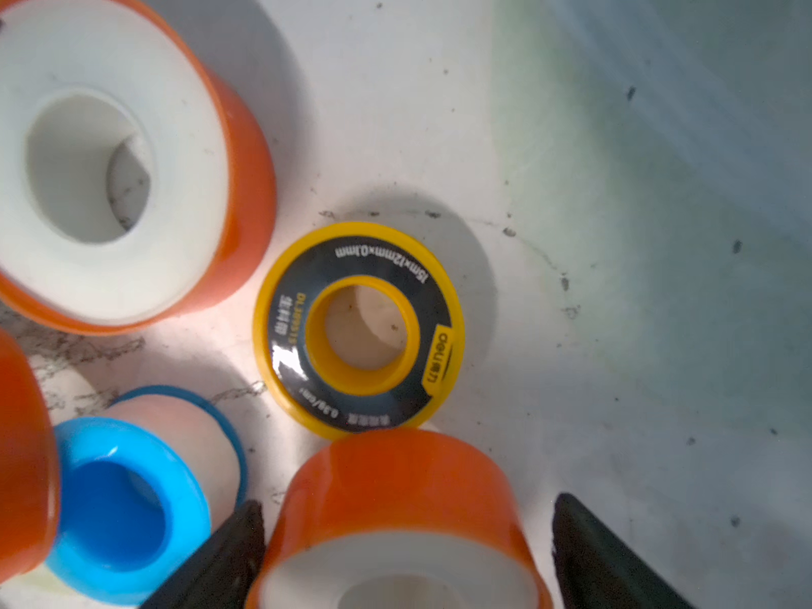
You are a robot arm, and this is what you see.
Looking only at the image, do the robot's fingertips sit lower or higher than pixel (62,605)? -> higher
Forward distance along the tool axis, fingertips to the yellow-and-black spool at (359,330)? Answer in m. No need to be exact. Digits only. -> 0.03
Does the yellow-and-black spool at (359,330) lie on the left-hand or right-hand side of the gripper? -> left
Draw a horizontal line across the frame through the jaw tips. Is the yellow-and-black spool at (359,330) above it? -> yes
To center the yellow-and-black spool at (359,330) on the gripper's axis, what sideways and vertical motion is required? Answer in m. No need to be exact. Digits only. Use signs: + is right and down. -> -0.01, -0.04
